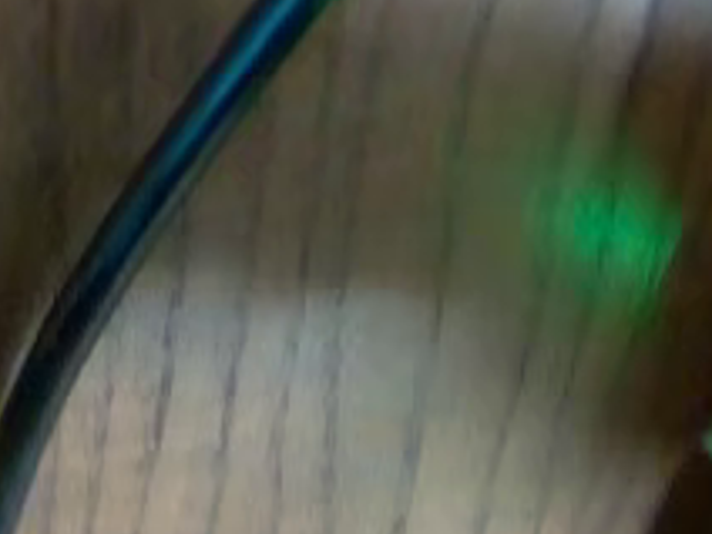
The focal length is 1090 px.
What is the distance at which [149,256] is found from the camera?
0.093 m

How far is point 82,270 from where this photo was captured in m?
0.091

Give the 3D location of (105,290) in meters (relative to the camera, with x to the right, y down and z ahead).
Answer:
(-0.021, 0.002, 0.092)

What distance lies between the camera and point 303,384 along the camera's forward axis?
0.108 m

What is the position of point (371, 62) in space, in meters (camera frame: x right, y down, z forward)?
(0.001, -0.017, 0.091)

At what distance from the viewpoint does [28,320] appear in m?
0.093

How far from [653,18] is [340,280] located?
37mm

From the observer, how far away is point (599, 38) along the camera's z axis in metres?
0.098

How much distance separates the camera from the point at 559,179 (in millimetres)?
105

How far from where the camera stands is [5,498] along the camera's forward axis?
3.97 inches

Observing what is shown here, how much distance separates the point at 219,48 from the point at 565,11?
0.102 feet

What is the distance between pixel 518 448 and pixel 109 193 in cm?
5.8

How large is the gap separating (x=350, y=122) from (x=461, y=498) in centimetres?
5.1

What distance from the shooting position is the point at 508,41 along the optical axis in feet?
0.311

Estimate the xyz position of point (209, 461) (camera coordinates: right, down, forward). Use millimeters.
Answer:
(-15, 19, 109)

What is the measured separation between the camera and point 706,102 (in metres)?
0.107

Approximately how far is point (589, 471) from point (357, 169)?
0.176ft
